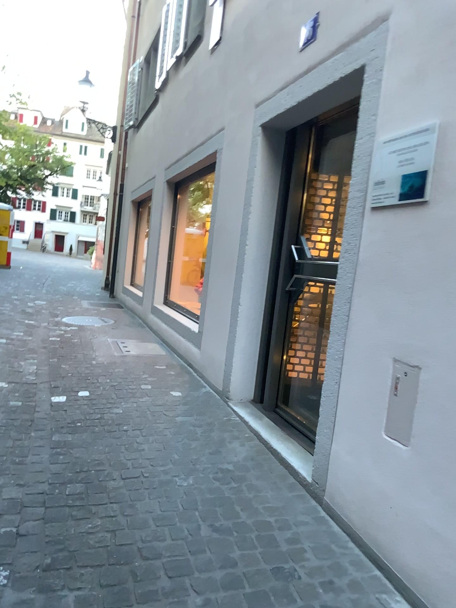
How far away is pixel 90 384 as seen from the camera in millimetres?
3941

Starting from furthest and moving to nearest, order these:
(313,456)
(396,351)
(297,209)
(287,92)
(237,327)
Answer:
(237,327), (297,209), (287,92), (313,456), (396,351)

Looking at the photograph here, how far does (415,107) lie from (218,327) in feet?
8.27

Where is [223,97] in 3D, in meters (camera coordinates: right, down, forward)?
(-0.03, -1.83, 4.61)

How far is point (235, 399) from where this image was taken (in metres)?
3.77

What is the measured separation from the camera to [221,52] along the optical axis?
4.84 meters

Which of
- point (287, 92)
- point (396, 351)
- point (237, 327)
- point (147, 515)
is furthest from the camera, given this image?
point (237, 327)

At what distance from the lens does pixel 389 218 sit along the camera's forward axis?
7.02ft

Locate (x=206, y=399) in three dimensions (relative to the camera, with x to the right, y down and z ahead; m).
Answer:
(-0.16, 0.77, 3.84)

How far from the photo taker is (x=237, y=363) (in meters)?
3.79

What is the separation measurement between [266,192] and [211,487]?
2.12 m

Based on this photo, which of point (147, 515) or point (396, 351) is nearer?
point (396, 351)

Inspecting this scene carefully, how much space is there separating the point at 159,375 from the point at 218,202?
161 cm

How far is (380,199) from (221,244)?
224 centimetres

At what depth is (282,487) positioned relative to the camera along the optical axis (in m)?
2.56

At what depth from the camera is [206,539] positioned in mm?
2043

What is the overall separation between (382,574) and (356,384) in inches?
29.4

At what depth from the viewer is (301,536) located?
2.13 metres

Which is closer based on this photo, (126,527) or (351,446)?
(126,527)

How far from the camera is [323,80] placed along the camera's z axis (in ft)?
9.27

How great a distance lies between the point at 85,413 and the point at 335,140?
2.83 m

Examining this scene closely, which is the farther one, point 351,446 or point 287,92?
point 287,92

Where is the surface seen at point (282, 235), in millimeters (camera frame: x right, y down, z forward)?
(407, -456, 3695)
